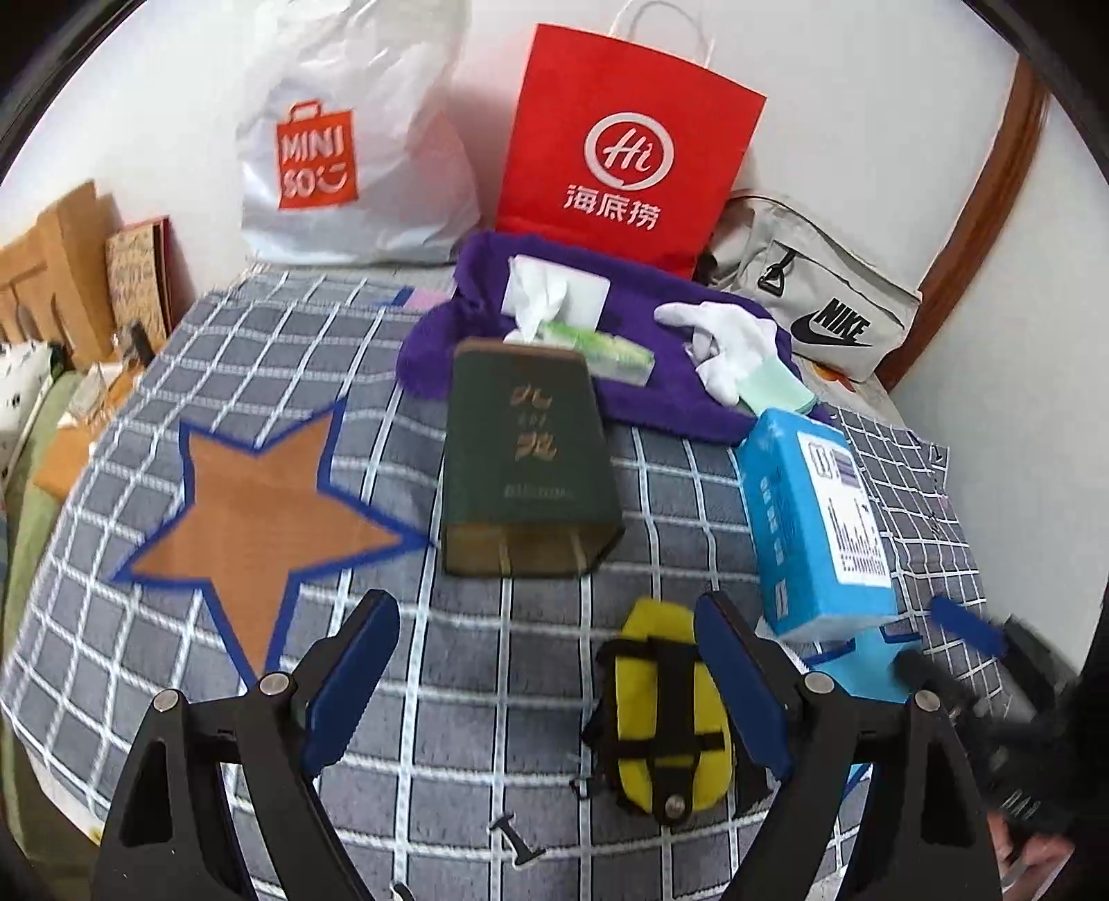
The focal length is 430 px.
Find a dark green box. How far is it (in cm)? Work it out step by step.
Pixel: (527, 458)
Opposite edges: (443, 456), (611, 463)
Size in pixels = √((611 - 443)² + (463 - 456)²) = 168 px
True size ≈ 7.8 cm
Distance from the camera = focal length × true size / size in pixels = 430 × 7.8 / 168 = 20.0 cm
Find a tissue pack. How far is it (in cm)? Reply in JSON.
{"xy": [555, 305], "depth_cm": 31.5}
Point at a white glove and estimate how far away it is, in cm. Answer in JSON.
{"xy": [728, 340], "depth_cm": 34.1}
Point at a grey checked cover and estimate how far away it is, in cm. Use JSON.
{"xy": [486, 680], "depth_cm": 18.5}
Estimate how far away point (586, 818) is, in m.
0.155
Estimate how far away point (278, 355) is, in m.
0.272
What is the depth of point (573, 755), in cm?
17.3
